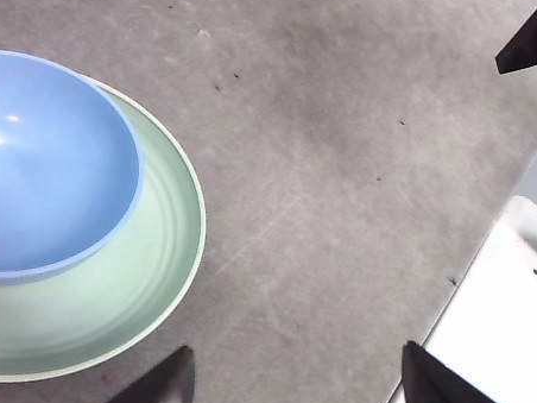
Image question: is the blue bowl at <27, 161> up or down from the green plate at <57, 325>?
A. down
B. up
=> B
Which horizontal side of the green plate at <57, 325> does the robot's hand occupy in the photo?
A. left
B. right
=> B
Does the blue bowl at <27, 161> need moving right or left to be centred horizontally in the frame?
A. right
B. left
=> A
